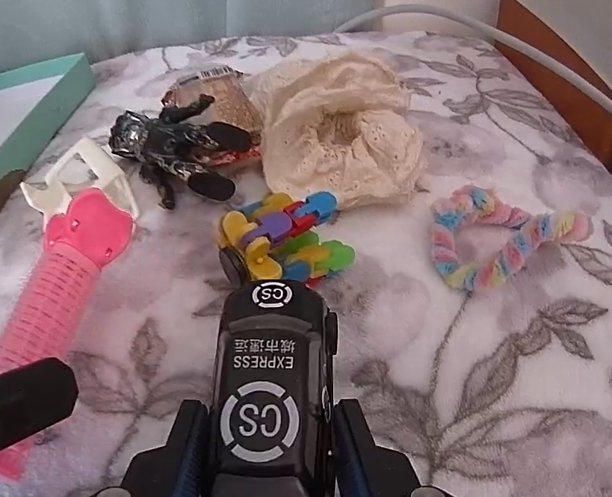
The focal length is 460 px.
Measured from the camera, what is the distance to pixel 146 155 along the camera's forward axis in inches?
8.60

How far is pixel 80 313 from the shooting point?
0.469 feet

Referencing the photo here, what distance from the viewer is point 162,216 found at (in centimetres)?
21.4

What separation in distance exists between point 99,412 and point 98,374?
0.016 m

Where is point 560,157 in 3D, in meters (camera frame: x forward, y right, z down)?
(0.239, 0.151, -0.056)

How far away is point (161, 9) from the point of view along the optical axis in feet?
1.115

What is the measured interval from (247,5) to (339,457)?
0.360 m

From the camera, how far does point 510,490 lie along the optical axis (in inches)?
4.65

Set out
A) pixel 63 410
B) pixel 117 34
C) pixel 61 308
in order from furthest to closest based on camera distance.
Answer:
pixel 117 34 > pixel 61 308 > pixel 63 410

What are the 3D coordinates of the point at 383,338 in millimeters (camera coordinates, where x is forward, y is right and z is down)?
(161, 28, 32)

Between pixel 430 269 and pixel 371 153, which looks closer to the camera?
pixel 430 269

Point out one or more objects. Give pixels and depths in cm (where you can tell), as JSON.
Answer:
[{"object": "pastel scrunchie", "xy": [501, 248]}, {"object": "black toy car", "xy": [272, 401], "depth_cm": 9.8}, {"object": "multicoloured fidget toy", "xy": [282, 244], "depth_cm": 16.1}, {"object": "cream lace scrunchie", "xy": [341, 138]}]

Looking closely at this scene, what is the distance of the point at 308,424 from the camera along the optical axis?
0.096 metres

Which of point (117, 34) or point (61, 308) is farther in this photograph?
point (117, 34)

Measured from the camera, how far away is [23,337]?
12.1cm

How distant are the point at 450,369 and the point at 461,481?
0.132ft

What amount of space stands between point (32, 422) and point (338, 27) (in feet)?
1.230

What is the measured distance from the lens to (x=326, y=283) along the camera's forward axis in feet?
0.589
